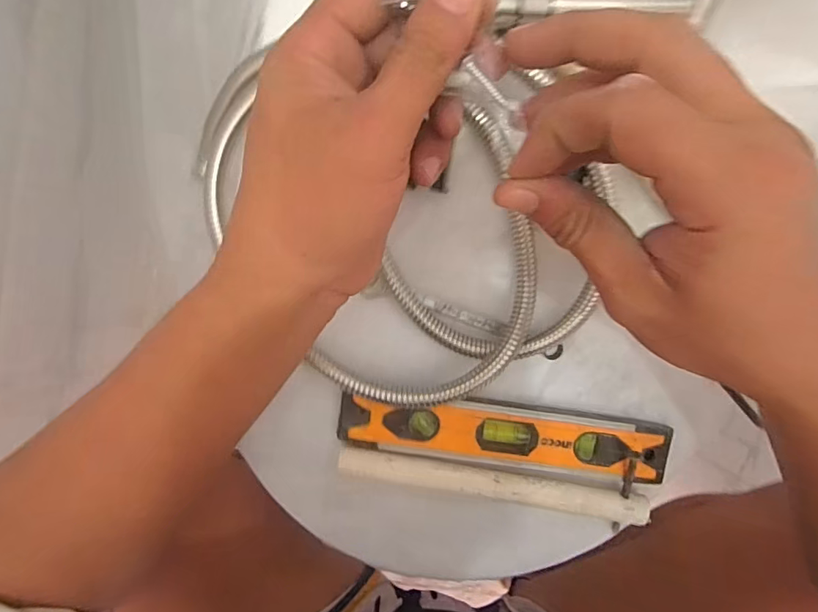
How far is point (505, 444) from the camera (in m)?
0.304
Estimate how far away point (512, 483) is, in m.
0.305
